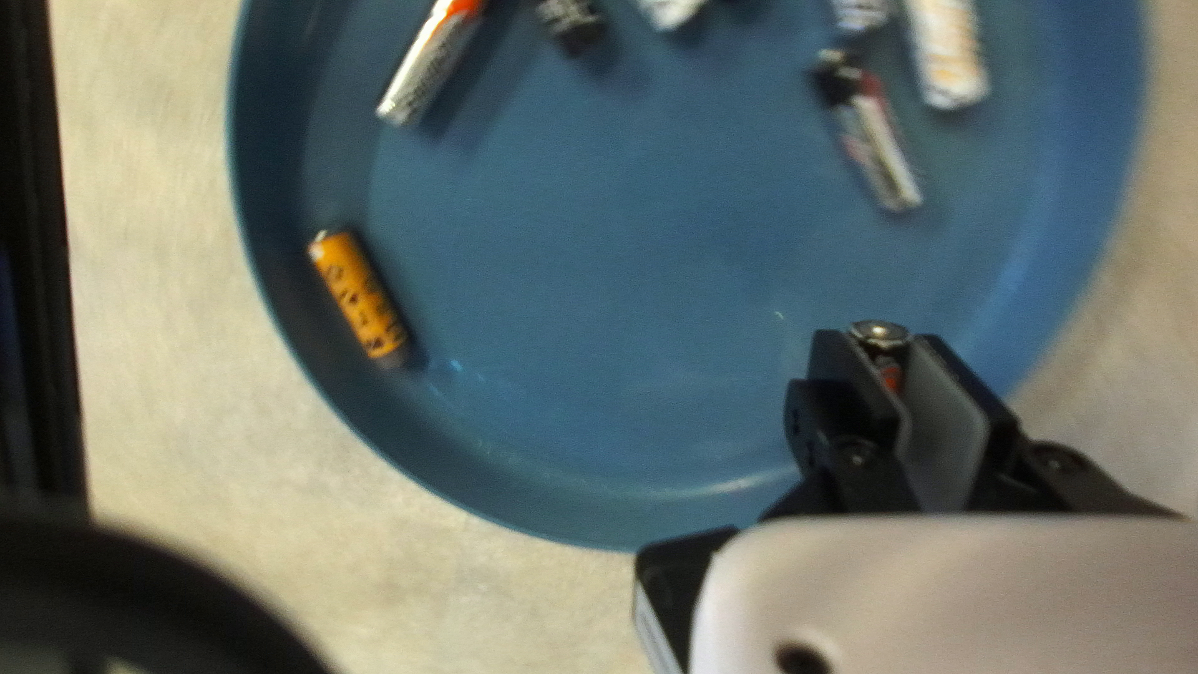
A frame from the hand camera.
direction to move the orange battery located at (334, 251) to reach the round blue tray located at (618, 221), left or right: right
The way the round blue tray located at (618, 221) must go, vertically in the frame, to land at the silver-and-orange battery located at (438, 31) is up.
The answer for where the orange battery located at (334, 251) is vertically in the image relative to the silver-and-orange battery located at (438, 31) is down.
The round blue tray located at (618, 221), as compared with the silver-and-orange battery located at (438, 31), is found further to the right in the image.
